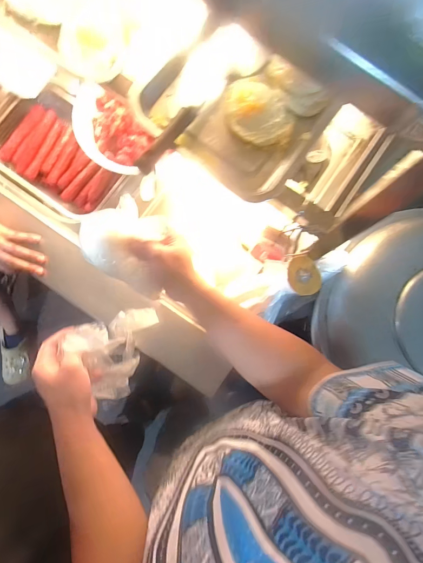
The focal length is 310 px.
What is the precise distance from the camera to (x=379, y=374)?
34.3cm

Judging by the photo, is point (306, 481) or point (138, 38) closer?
point (306, 481)

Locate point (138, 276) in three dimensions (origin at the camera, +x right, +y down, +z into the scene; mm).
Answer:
(-111, -3, 468)

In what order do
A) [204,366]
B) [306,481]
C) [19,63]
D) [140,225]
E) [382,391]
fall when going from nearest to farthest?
1. [306,481]
2. [382,391]
3. [140,225]
4. [204,366]
5. [19,63]

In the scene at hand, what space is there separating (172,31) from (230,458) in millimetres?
513

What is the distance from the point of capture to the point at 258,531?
219mm

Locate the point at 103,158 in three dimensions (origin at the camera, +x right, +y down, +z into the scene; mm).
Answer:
(-202, -225, 593)

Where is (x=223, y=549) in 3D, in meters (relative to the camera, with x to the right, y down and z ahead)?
(0.009, 0.217, 0.228)

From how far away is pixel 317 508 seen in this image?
211mm

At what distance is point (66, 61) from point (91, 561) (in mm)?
593

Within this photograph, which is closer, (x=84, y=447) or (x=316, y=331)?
(x=84, y=447)

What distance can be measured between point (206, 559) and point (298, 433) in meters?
0.136

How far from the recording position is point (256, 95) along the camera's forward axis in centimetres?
39.3

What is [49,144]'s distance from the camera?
27.30 inches

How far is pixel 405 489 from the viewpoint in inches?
7.50

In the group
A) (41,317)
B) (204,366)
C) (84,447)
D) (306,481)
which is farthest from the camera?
(41,317)

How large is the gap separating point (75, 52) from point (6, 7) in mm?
104

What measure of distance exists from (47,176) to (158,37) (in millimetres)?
411

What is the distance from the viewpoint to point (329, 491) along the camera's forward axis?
21.6cm

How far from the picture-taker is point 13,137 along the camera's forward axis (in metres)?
0.679

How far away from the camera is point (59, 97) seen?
0.700 metres

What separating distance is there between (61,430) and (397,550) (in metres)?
0.359

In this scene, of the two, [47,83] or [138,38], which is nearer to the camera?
[138,38]
